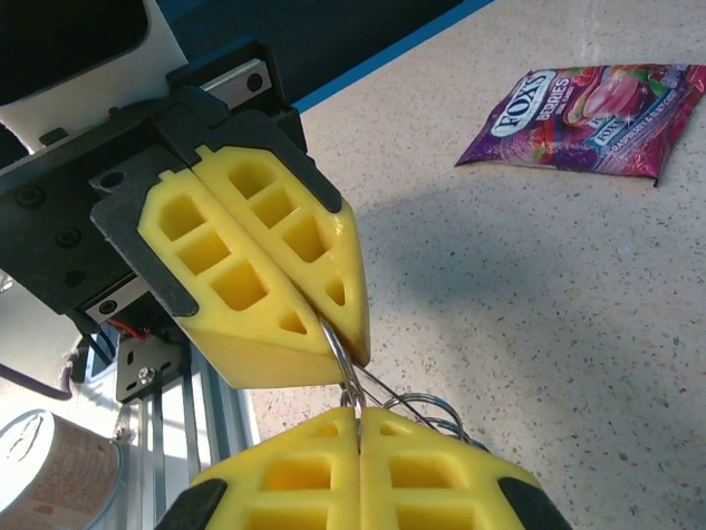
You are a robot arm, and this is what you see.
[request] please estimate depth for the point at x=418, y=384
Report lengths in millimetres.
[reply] Close to 285 mm.
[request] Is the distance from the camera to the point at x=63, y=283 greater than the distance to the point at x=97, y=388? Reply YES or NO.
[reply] NO
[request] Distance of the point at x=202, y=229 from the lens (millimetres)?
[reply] 104 mm.
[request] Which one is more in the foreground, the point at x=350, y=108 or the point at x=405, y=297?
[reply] It's the point at x=405, y=297.
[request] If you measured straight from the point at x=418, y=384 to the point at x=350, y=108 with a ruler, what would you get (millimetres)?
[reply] About 413 mm, straight-line.
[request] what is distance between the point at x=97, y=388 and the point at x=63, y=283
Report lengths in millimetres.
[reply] About 339 mm.
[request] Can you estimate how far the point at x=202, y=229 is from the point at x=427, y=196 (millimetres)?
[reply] It's about 321 mm.
